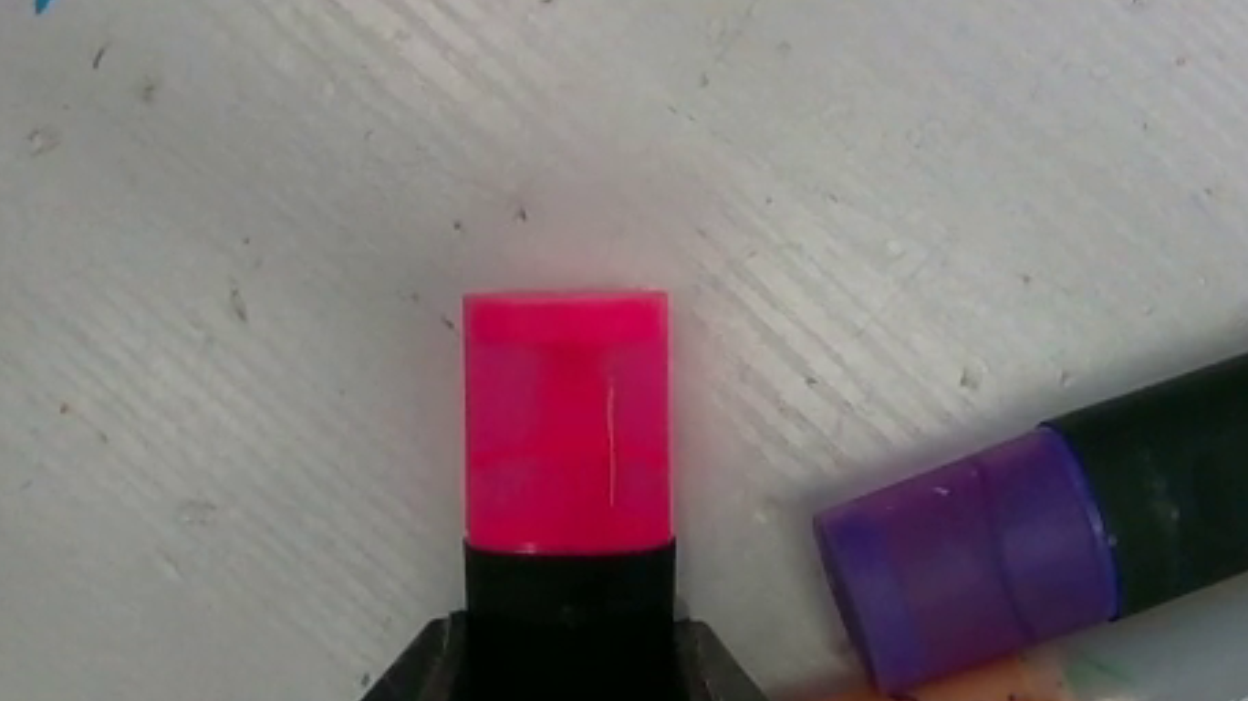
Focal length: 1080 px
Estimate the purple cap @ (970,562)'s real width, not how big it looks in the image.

Approx. 33 mm.

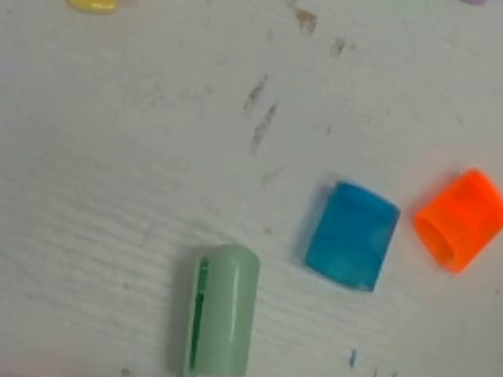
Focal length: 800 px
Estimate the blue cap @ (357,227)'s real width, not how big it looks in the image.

Approx. 24 mm.

